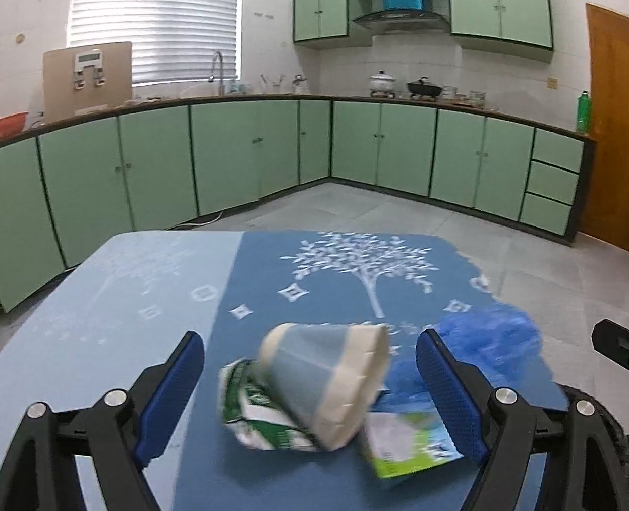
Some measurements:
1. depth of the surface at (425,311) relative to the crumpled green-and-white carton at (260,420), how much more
15.5 centimeters
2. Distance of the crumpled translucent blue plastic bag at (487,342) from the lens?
18.5 centimeters
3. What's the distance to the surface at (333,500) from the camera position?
14.6 centimeters
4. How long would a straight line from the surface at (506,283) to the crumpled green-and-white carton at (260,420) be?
142.7 centimeters
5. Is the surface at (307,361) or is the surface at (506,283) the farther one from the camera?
the surface at (506,283)
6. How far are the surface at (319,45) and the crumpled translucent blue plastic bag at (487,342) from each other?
312.0 centimeters
